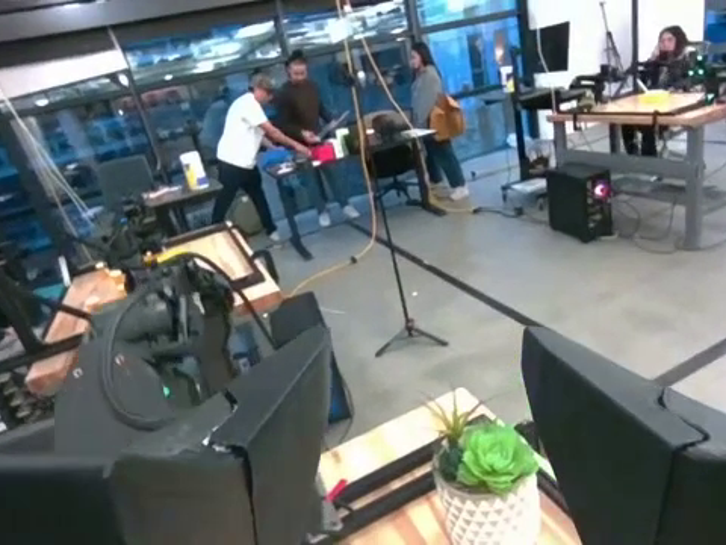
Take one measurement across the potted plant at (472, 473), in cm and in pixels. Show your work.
Actual size ≈ 12.6 cm
Edge pixels: (435, 475), (536, 472)
Size in the image = √((536 - 435)² + (475 - 472)²) = 101 px
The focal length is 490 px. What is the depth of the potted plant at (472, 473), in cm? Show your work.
Distance from the camera = focal length · actual size / size in the image = 490 · 12.6 / 101 = 61.1 cm
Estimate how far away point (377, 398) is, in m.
2.469
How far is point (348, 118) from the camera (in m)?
4.758
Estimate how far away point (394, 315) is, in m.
3.255
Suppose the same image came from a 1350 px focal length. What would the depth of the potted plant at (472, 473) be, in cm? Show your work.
Distance from the camera = focal length · actual size / size in the image = 1350 · 12.6 / 101 = 168.4 cm
